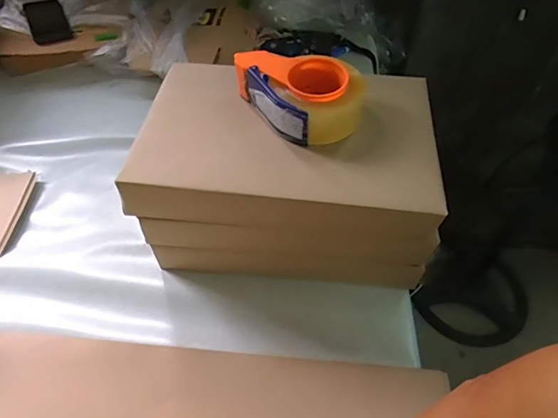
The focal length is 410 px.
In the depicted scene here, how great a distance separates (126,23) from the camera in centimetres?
95.0

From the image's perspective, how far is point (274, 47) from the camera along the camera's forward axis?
929 millimetres

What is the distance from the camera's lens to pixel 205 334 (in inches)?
22.17

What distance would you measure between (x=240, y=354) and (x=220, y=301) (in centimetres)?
8.4

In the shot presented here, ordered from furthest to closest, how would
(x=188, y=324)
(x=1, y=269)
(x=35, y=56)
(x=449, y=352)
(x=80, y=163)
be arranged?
(x=449, y=352) > (x=35, y=56) > (x=80, y=163) > (x=1, y=269) > (x=188, y=324)

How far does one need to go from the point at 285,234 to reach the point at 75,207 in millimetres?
396

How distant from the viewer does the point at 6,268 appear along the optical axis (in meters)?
0.629

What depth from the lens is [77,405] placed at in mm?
528

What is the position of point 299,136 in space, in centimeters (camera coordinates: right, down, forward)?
(2.5, -8.9, 50.3)

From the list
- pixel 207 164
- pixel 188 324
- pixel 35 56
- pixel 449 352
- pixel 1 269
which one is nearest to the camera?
pixel 207 164

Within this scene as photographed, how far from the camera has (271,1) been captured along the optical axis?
0.960 metres

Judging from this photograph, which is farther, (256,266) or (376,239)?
(256,266)

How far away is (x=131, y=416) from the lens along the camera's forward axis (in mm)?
520

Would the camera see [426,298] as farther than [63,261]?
Yes

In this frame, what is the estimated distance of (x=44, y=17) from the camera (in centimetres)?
95.0

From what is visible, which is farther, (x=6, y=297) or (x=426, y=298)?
(x=426, y=298)

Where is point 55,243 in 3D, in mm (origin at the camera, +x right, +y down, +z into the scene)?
(-360, 56, 656)

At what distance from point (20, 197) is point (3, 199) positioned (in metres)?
0.030

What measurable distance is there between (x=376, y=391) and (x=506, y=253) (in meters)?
1.251

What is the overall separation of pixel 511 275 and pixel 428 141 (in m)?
1.265

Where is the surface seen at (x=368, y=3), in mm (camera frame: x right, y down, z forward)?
(224, -515, 1022)

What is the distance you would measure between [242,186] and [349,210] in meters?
0.126

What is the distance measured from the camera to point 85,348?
561 millimetres
